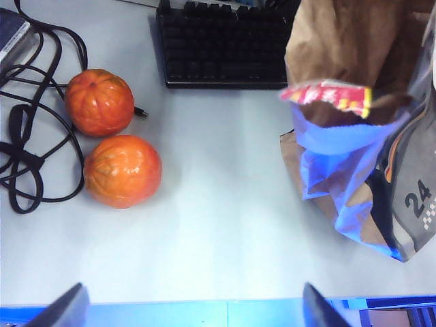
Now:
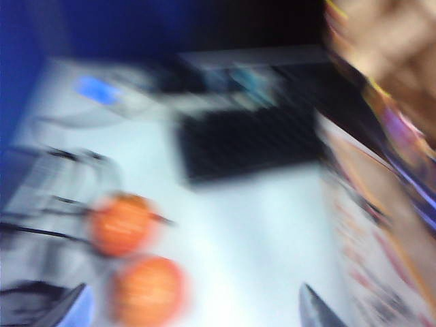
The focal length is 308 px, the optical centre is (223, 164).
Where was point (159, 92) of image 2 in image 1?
out of view
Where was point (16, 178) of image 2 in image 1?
out of view
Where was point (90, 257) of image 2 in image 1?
[62, 132]
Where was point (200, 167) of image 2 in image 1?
[185, 67]
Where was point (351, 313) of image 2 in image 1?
[303, 219]
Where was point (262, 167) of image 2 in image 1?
[247, 81]
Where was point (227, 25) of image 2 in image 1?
out of view
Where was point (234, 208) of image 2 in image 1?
[212, 114]
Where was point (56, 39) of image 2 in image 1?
out of view
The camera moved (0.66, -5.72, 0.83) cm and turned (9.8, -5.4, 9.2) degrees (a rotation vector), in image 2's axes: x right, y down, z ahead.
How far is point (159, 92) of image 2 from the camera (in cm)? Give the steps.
Match in image 1: out of view, so can't triangulate
Estimated depth ~ 53.7 cm
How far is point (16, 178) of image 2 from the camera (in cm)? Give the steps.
Match in image 1: out of view, so can't triangulate
Estimated depth ~ 39.9 cm
